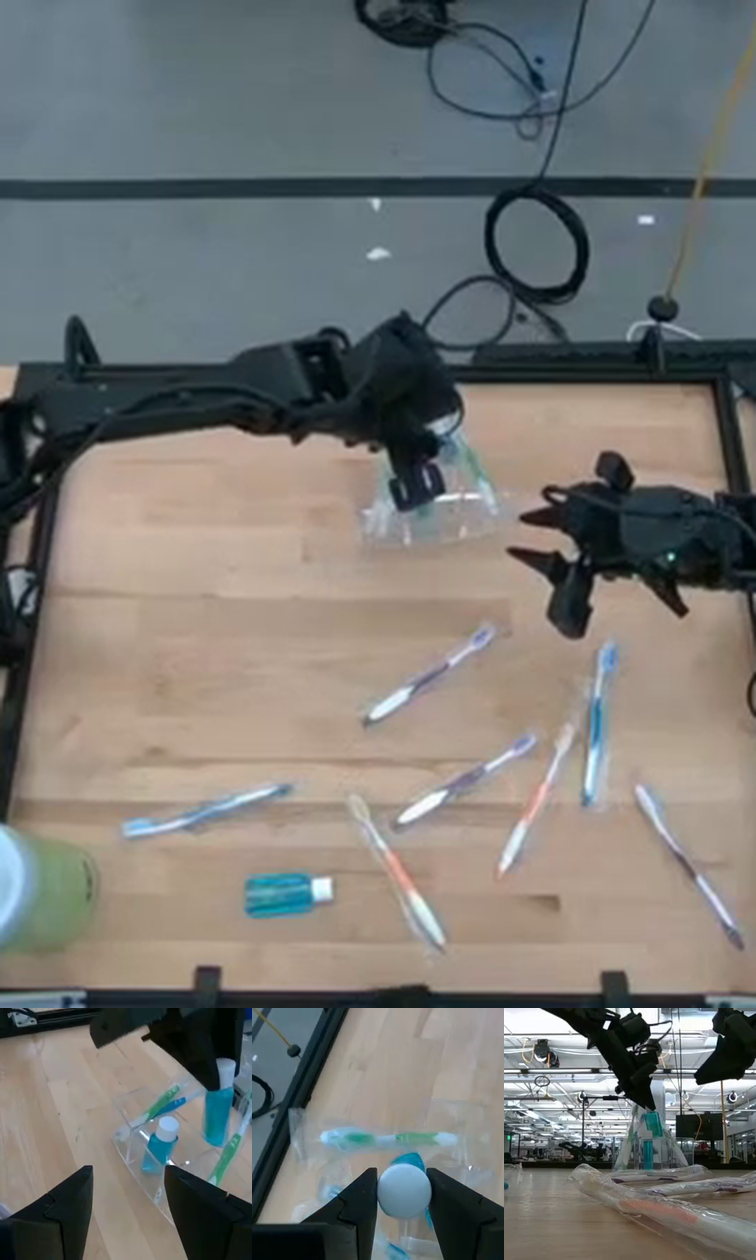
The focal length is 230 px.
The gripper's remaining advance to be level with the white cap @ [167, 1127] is 14.0 centimeters.
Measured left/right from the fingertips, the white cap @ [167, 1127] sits 5.6 centimeters to the right.
